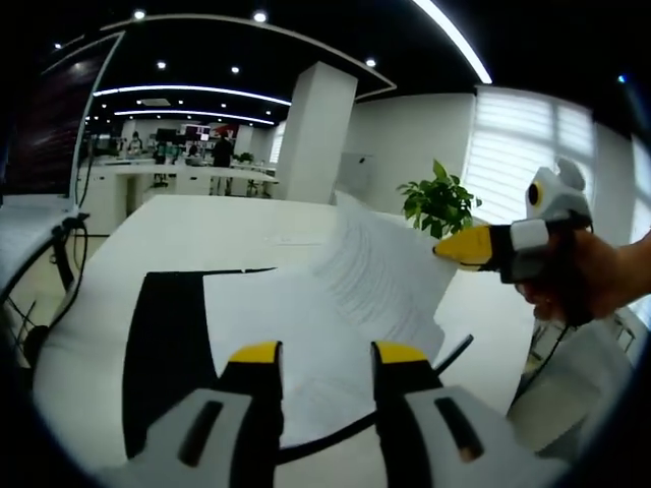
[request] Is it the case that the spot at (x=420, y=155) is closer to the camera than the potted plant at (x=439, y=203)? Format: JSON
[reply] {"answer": false}
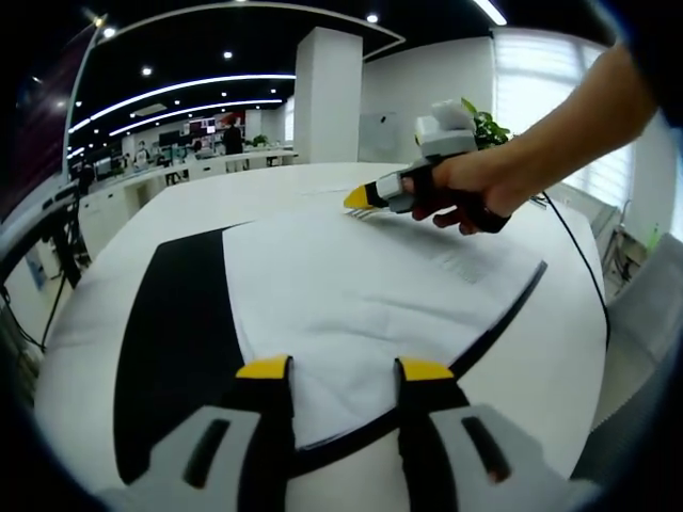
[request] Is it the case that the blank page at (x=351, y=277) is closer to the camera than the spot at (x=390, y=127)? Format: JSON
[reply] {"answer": true}
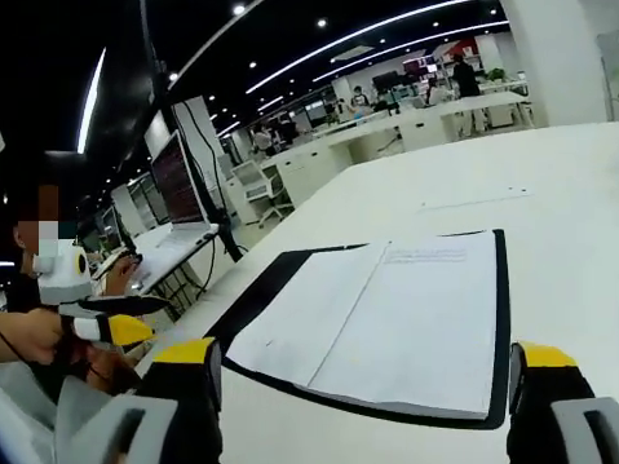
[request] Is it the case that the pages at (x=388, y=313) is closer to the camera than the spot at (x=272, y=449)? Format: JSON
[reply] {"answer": false}
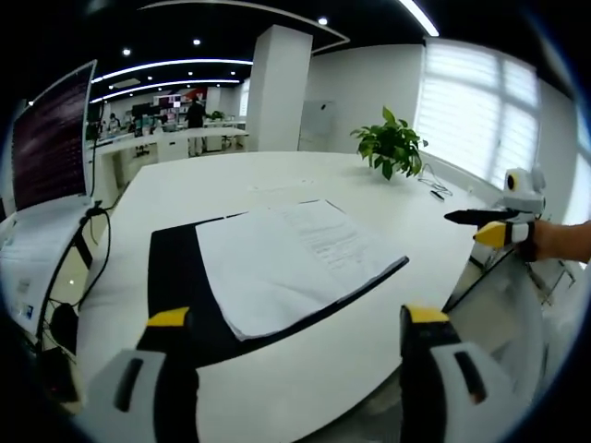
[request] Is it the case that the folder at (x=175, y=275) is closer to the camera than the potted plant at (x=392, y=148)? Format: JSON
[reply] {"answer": true}
